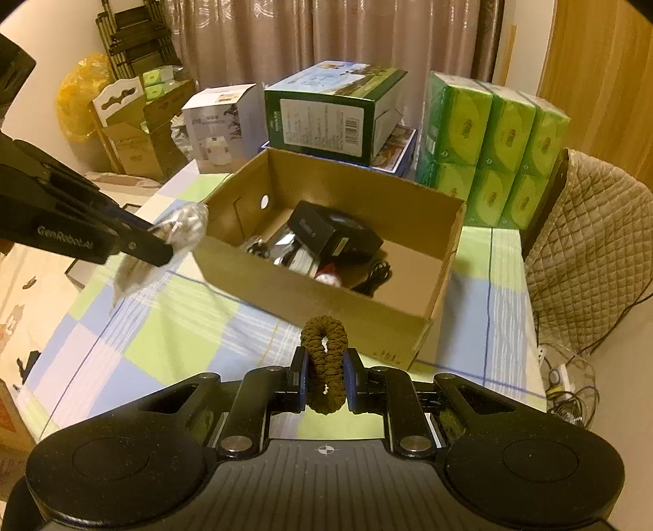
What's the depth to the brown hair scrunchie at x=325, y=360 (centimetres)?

In this image, the depth of the brown hair scrunchie at x=325, y=360 is roughly 14.1 cm.

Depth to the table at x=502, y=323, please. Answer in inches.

Along the camera's viewing axis, the table at x=502, y=323 is 16.0 in out.

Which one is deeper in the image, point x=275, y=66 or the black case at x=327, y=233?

Given the black case at x=327, y=233 and point x=275, y=66, the farther one from the lens is point x=275, y=66.

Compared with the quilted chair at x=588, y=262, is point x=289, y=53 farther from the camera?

yes

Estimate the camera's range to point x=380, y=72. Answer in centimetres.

The camera is separated from point x=380, y=72 by 50.9 cm.

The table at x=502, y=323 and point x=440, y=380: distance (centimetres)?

Going straight from the table at x=502, y=323 to point x=440, y=380 covers 39.6 cm.

